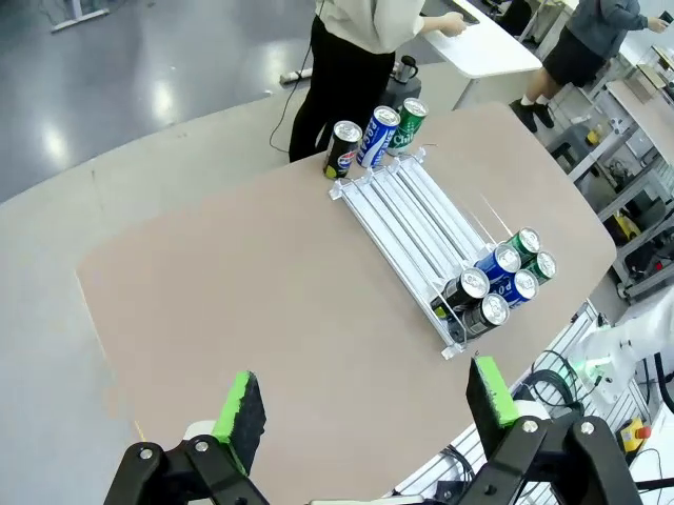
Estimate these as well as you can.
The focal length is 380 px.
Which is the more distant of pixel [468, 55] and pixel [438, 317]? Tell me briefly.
Pixel [468, 55] is the more distant one.

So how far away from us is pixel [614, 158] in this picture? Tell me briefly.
109.0 in or so.

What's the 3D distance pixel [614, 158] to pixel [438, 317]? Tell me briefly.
Looks like 131.6 in.

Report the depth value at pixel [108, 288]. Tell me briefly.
21.6 in, roughly.

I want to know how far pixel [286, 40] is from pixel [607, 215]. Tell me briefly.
~95.5 in

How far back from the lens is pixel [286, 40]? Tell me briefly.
Estimated at 92.6 in.

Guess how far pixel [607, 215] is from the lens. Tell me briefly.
Depth: 77.4 in.

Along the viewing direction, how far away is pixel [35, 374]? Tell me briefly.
Around 44.9 in.

